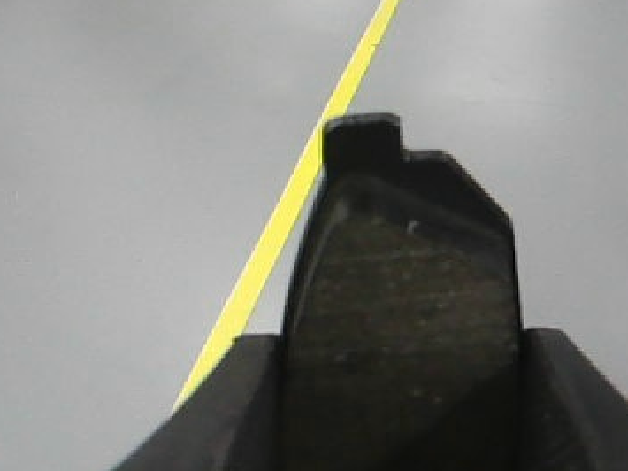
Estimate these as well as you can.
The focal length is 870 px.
Query: quick q: the spot at (107,119) farther from cam than the spot at (85,2)? Yes or no?
Result: No.
Query: what is distance of the spot at (351,415) to the camera
Use a full sentence.
Result: From the look of it, the spot at (351,415) is 0.11 m from the camera.
Query: the depth at the spot at (448,239)? Tell me briefly.
Result: The depth of the spot at (448,239) is 0.11 m.
Query: Does the spot at (335,61) lie farther from the camera than the spot at (69,250)? Yes or no?
Result: Yes.
Query: Say how far the spot at (107,119) is from the spot at (375,4). Use a full sentence.
Result: The actual distance between the spot at (107,119) and the spot at (375,4) is close to 0.97 m.
Query: Judge whether the spot at (375,4) lies more than 2 m away from the camera. Yes or no?
Result: Yes.
